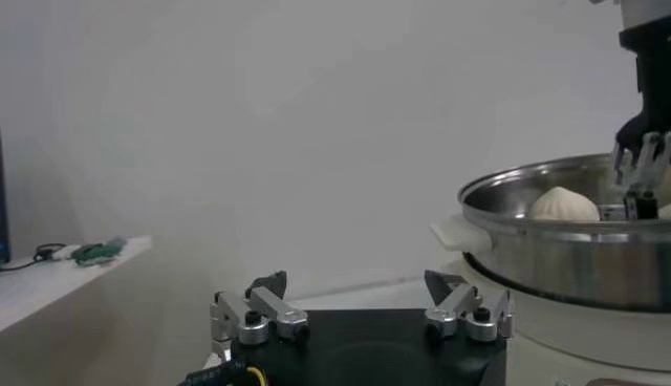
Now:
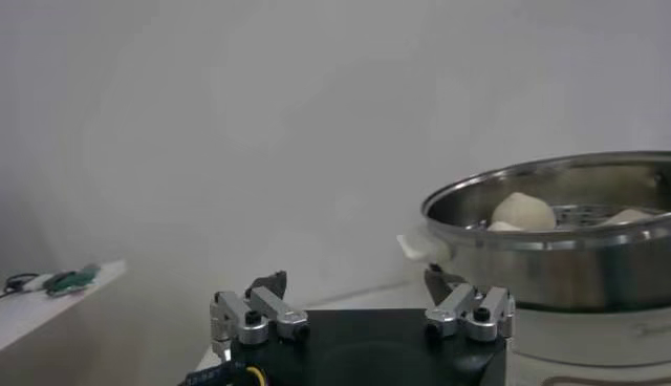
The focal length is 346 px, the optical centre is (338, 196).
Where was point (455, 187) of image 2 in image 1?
[494, 178]
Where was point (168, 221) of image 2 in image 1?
[192, 201]
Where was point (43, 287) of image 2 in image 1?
[72, 257]
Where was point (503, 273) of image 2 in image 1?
[546, 265]
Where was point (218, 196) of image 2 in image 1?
[243, 178]
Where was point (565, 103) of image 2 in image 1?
[608, 99]
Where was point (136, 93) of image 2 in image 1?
[168, 71]
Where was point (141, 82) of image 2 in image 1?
[173, 60]
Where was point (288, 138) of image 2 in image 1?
[317, 123]
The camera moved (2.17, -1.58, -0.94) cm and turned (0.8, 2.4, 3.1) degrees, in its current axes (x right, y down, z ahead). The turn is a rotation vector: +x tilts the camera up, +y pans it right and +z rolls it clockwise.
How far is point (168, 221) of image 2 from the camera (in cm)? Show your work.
In image 1: (192, 201)
Lens distortion: small
With the camera's turn undone = (192, 201) rotated by (-0.8, -2.4, -3.1) degrees = (175, 214)
Shift in x = 175 - 168 = 7 px, too small to triangulate
Estimated depth ≈ 71.7 cm
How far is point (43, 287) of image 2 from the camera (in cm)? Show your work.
In image 1: (72, 257)
Lens distortion: small
With the camera's turn undone = (72, 257) rotated by (-0.8, -2.4, -3.1) degrees = (51, 279)
Shift in x = 51 - 43 = 8 px, too small to triangulate
Estimated depth ≈ 54.9 cm
